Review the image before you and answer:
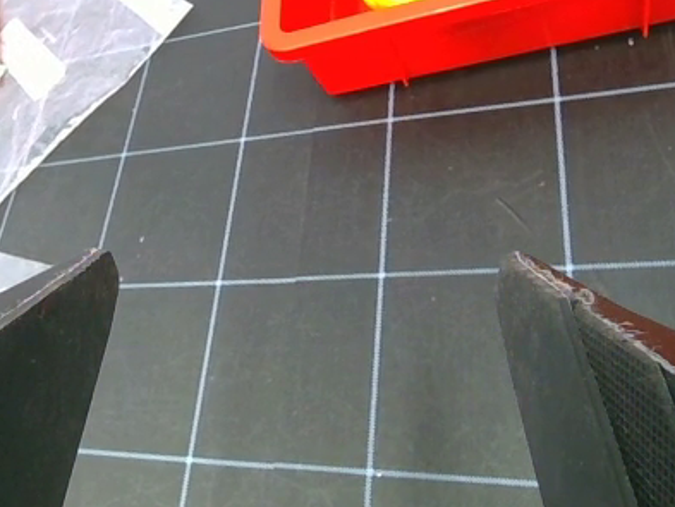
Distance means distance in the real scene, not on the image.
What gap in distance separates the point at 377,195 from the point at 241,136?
118 mm

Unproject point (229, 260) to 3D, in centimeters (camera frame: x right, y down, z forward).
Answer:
(-7.1, 0.4, 43.8)

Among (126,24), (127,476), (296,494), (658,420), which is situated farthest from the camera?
(126,24)

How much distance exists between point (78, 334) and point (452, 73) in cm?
35.6

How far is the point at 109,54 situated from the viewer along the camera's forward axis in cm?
55.9

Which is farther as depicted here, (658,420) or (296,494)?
(296,494)

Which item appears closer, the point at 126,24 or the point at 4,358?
the point at 4,358

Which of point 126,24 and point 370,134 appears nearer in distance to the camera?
point 370,134

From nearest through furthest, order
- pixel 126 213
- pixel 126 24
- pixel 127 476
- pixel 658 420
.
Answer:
1. pixel 658 420
2. pixel 127 476
3. pixel 126 213
4. pixel 126 24

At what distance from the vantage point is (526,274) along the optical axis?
5.33 inches

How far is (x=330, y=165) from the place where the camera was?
1.439ft

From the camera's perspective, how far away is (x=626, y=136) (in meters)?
0.378

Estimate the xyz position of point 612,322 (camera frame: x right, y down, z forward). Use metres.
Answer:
(0.042, 0.010, 0.104)

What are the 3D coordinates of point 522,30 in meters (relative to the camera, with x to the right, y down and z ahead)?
(0.109, -0.132, 0.389)

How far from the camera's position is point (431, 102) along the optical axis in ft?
1.412

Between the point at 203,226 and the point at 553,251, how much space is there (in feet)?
0.742

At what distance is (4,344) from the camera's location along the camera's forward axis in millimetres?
98

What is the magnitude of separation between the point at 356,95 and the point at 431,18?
10.1 cm

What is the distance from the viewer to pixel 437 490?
0.344 m

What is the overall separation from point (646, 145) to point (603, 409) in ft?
1.028

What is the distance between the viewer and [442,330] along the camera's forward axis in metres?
0.373

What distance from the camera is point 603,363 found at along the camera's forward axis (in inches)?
3.94

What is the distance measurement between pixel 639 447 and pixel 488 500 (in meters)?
0.264
